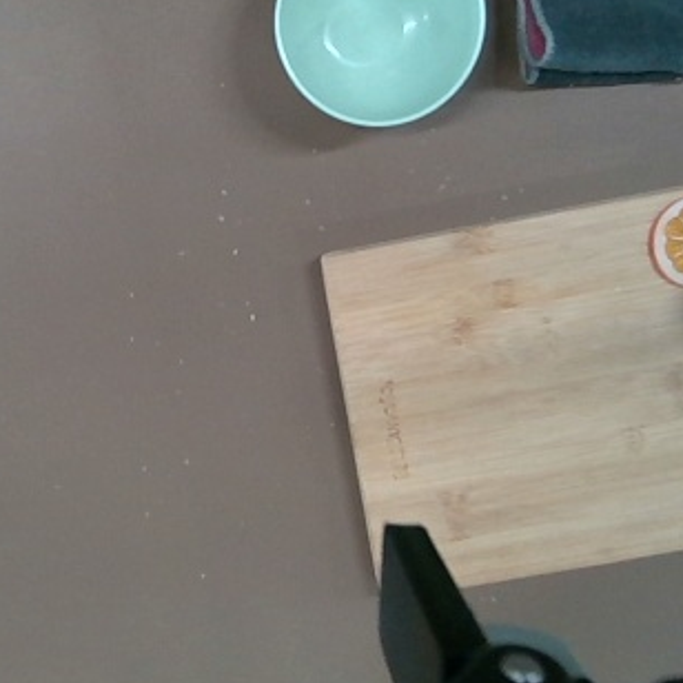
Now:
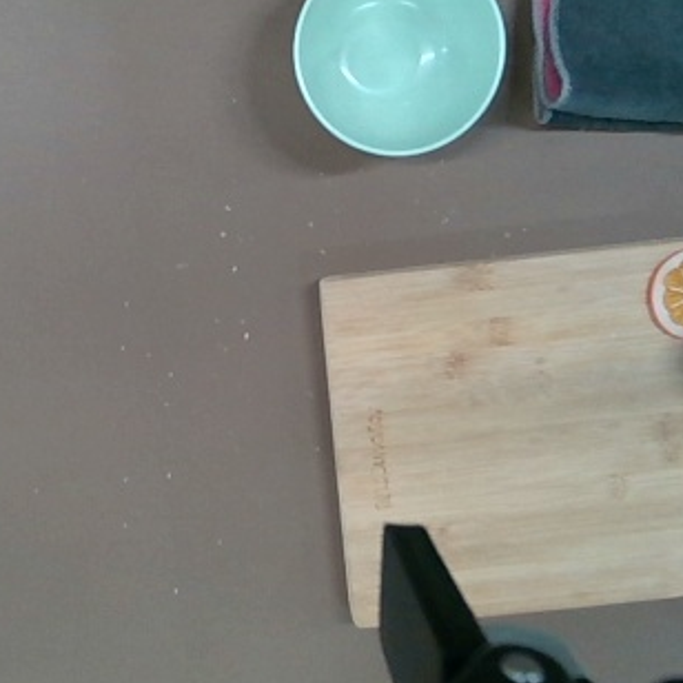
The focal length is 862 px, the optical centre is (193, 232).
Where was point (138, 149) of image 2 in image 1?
[131, 141]
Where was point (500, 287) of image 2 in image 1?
[500, 249]
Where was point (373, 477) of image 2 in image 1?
[389, 448]
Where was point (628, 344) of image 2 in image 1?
[634, 297]
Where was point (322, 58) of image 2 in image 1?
[305, 35]
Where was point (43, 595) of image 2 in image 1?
[72, 589]
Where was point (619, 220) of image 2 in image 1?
[615, 174]
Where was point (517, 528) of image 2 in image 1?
[537, 489]
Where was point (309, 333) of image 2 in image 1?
[314, 310]
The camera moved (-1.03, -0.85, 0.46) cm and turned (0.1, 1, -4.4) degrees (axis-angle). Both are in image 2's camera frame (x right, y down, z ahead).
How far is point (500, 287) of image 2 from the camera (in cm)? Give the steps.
Same point in image 1: (500, 249)
Lens distortion: small
Without the rotation = (500, 249) rotated by (-0.1, -1, 4.4) degrees = (481, 273)
Shift in x = 481 - 500 = -19 px
Pixels from centre = 481 - 193 = 288 px
Depth = (focal length · move right - pixels from centre · move ahead) / shift = (862 · (-1.03) - 288 · 0.46) / (-19) = (-887.86 - 132.48) / (-19) = -1020.34 / (-19) = 53.7 cm
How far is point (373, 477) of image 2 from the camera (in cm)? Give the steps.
Same point in image 1: (389, 448)
Lens distortion: small
Without the rotation = (389, 448) rotated by (-0.1, -1, 4.4) degrees = (356, 463)
Shift in x = 356 - 373 = -17 px
Pixels from centre = 356 - 193 = 163 px
Depth = (focal length · move right - pixels from centre · move ahead) / shift = (862 · (-1.03) - 163 · 0.46) / (-17) = (-887.86 - 74.98) / (-17) = -962.84 / (-17) = 56.6 cm
